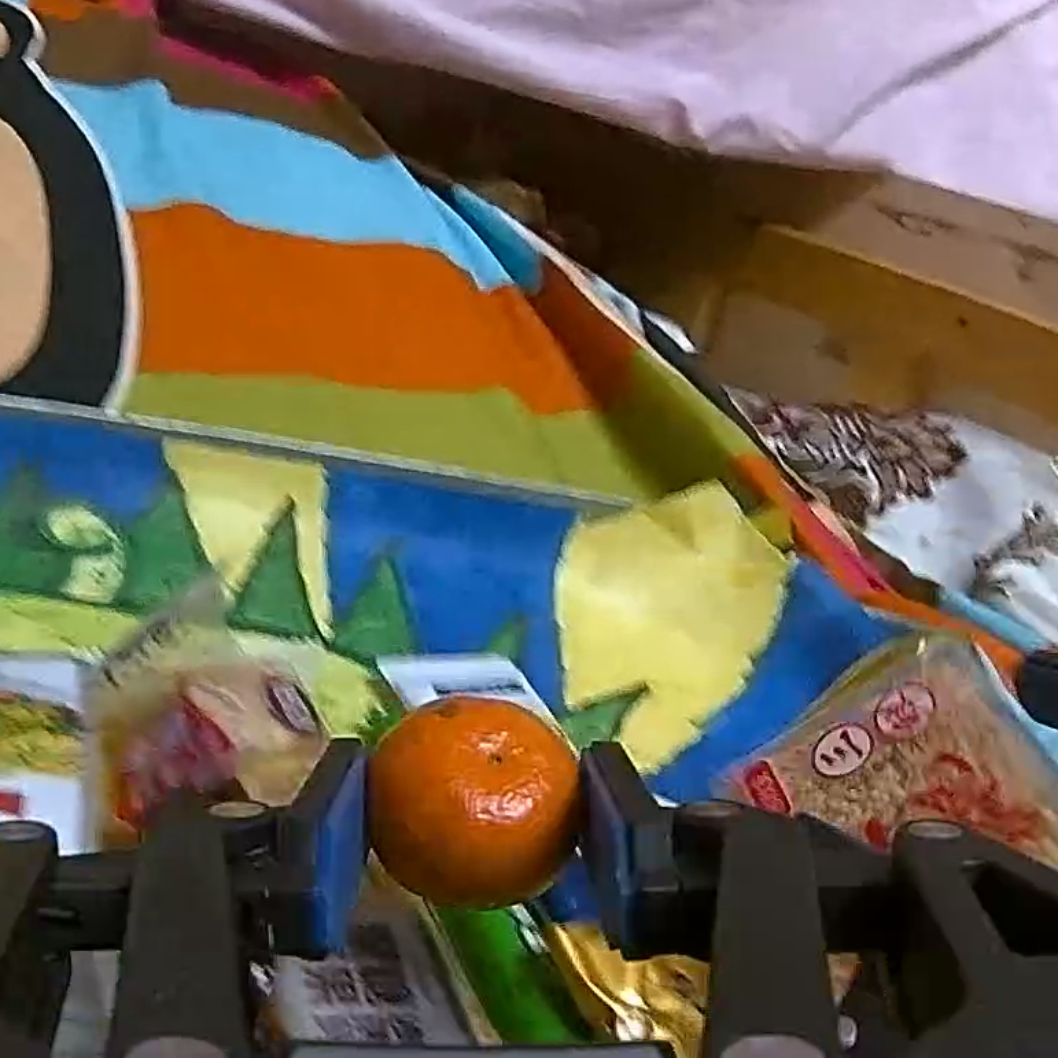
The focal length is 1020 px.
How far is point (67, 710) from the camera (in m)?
0.194
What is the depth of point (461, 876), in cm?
13.1
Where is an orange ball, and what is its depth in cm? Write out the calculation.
Pixel: (469, 785)
Endpoints: (474, 697), (474, 906)
Size in pixels = 906 - 697 = 209 px
Physical size ≈ 2.9 cm
Distance from the camera = focal length * physical size / size in pixels = 1020 * 2.9 / 209 = 14.2 cm
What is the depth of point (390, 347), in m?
0.434
